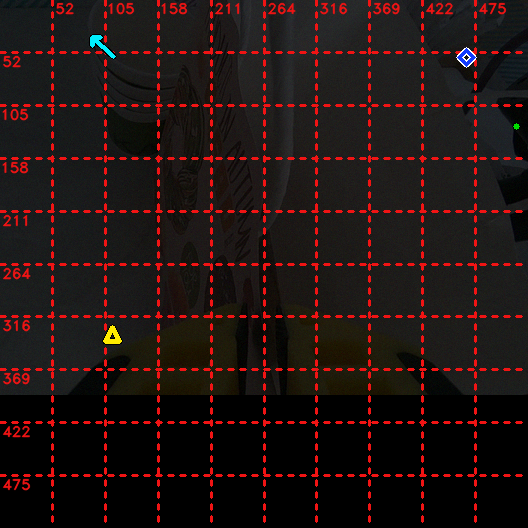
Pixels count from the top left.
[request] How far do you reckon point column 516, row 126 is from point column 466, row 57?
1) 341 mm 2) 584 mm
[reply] 2
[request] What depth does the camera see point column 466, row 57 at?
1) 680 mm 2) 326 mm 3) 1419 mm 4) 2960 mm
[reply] 1
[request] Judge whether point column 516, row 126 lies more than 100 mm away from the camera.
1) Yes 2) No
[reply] 1
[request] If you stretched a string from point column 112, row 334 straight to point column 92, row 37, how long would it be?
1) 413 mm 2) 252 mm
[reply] 2
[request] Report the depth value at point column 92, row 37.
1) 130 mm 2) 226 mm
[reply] 2
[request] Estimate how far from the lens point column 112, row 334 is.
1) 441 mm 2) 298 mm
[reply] 2
